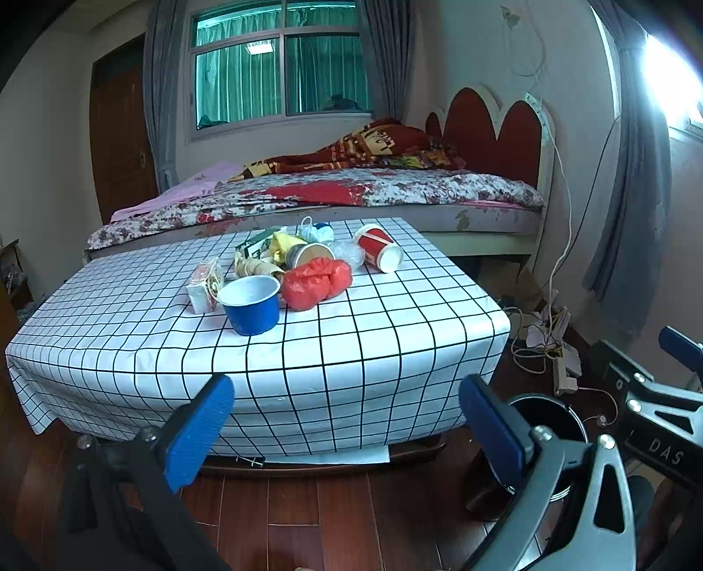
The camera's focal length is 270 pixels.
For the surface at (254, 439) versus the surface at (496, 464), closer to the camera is the surface at (496, 464).
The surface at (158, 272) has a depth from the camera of 529 mm.
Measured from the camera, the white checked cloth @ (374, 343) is 311 mm away.
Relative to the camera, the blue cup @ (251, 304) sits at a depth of 305 mm.
